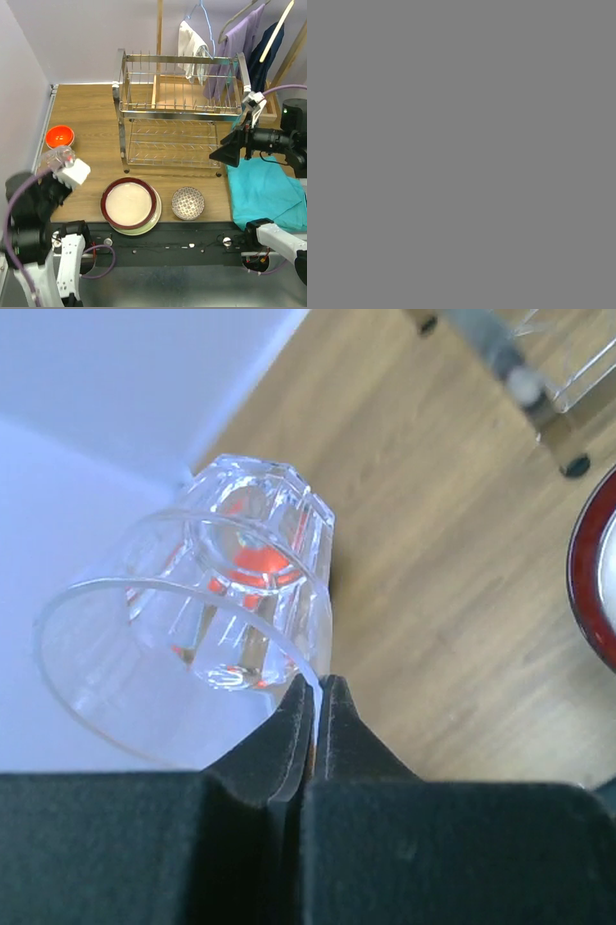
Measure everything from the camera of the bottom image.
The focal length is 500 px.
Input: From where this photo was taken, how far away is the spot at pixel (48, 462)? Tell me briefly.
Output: 27.7 in or so.
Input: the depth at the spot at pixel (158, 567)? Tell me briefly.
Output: 5.0 in or so.
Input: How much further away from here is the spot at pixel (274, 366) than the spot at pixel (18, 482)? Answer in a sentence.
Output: The spot at pixel (274, 366) sits 4.3 in further back.
